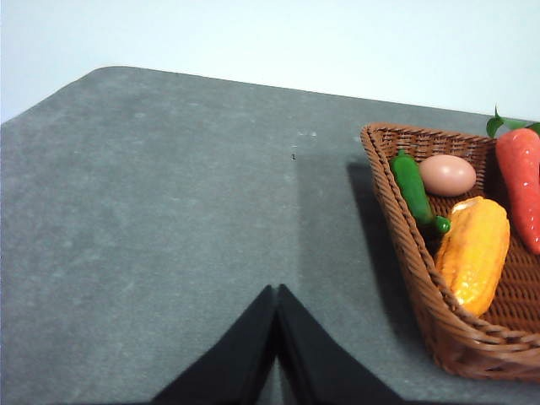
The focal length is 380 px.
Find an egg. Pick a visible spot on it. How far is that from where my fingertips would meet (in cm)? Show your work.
Where the fingertips would meet: pixel (279, 295), depth ≈ 12.3 cm
Egg: pixel (447, 175), depth ≈ 40.9 cm
Ahead = object depth − fingertip depth = 40.9 − 12.3 = 28.6 cm
Right of the fingertips ≈ 18.1 cm
Down from the fingertips ≈ -5.9 cm
Total distance = √(ahead² + right² + down²) = √(28.6² + 18.1² + (-5.9)²) = 34.4 cm
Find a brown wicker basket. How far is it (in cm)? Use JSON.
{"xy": [405, 245], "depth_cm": 25.8}
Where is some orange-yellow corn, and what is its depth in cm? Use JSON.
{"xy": [474, 254], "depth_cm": 26.7}
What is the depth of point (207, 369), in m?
0.076
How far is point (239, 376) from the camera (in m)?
0.073
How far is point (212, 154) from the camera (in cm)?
48.0
